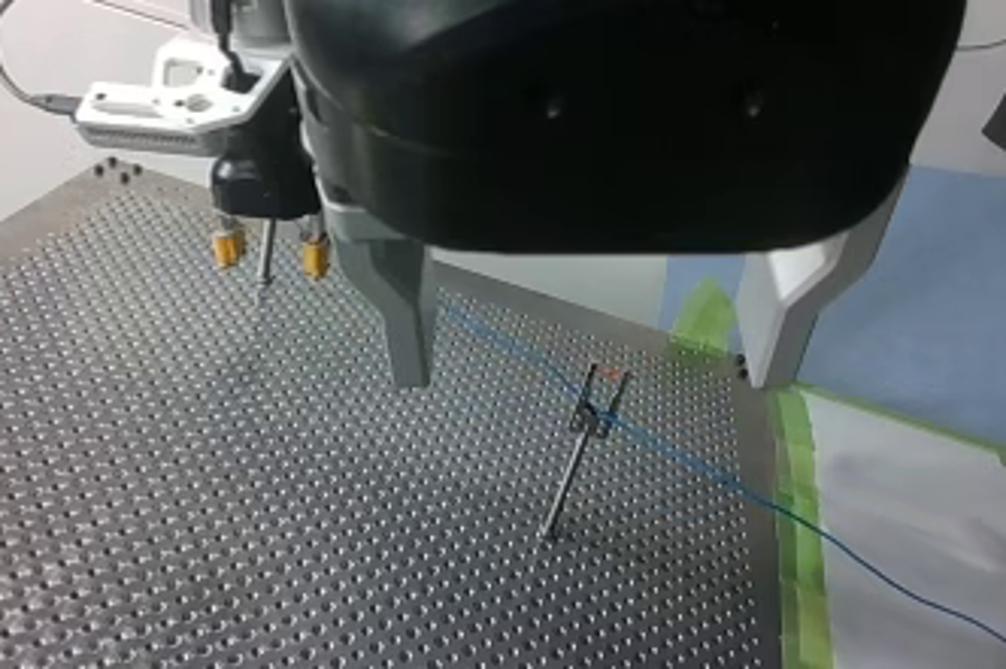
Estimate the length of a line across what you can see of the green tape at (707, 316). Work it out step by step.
Actual span ~ 8.3 cm
Edges: (698, 349), (714, 282)
Apparent span = sqrt((714 - 698)**2 + (349 - 282)**2) = 69 px
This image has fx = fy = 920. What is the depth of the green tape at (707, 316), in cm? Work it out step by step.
Distance = focal length * actual span / apparent span = 920 * 8.3 / 69 = 110.7 cm
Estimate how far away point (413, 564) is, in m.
0.679
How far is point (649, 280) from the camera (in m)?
1.560
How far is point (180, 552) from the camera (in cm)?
63.3
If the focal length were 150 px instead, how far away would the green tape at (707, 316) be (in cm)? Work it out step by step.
Distance = focal length * actual span / apparent span = 150 * 8.3 / 69 = 18.0 cm
